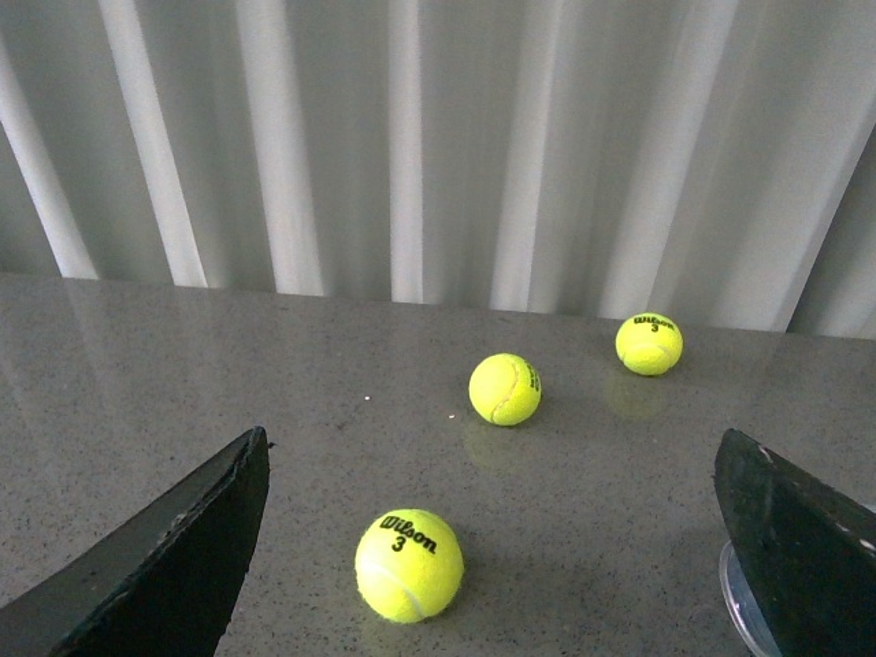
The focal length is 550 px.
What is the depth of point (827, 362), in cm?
65.2
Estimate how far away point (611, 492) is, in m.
0.454
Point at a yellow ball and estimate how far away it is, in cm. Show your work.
Position in the image: (649, 342)
Opposite edges: (616, 344), (682, 344)
Size in the image = 682 - 616 = 66 px
True size ≈ 6.7 cm
Distance from the camera = focal length × true size / size in the image = 550 × 6.7 / 66 = 55.8 cm
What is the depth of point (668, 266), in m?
0.672
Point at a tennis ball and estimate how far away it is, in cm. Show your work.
Position in the image: (408, 555)
Opposite edges: (355, 565), (463, 565)
Size in the image = 463 - 355 = 108 px
True size ≈ 6.8 cm
Distance from the camera = focal length × true size / size in the image = 550 × 6.8 / 108 = 34.6 cm
